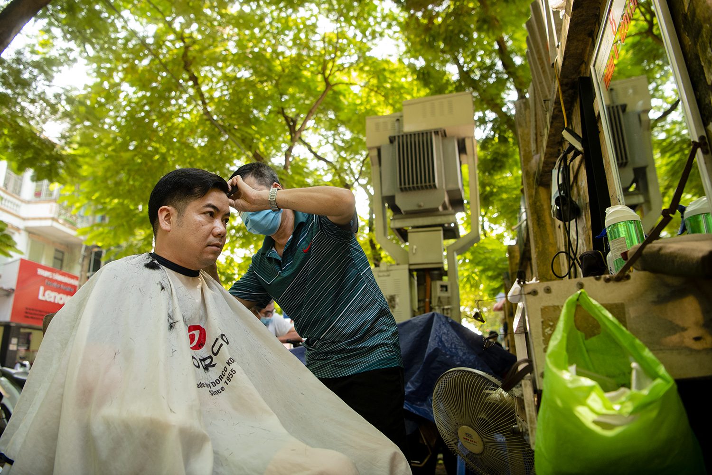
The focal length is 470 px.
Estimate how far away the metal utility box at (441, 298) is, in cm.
424.2
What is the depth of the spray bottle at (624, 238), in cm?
141.1
